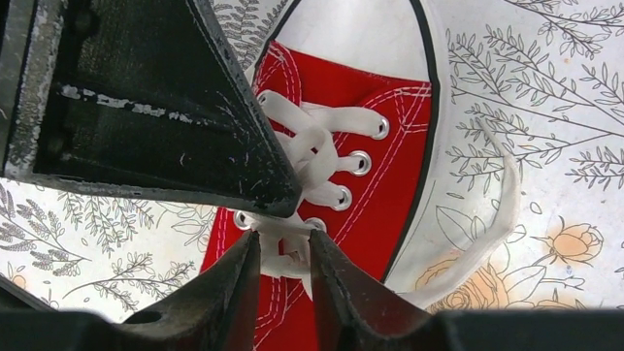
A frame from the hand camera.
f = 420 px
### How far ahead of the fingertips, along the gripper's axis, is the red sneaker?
The along-axis distance from the fingertips to the red sneaker works out to 6.5 centimeters.

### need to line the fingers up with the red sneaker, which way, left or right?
Relative to the gripper, the red sneaker is on the right.

